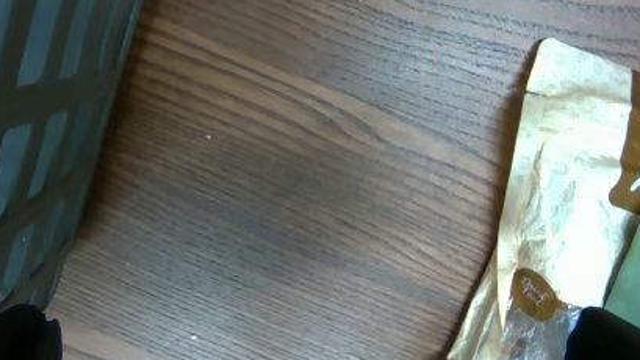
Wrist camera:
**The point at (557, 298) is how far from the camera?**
9.1 in, roughly.

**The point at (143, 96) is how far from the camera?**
9.3 in, roughly.

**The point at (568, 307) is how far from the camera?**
9.2 in, roughly.

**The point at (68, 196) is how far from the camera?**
8.0 in, roughly.

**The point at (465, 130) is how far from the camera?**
9.4 in, roughly.

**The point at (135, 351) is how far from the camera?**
10.5 in, roughly.

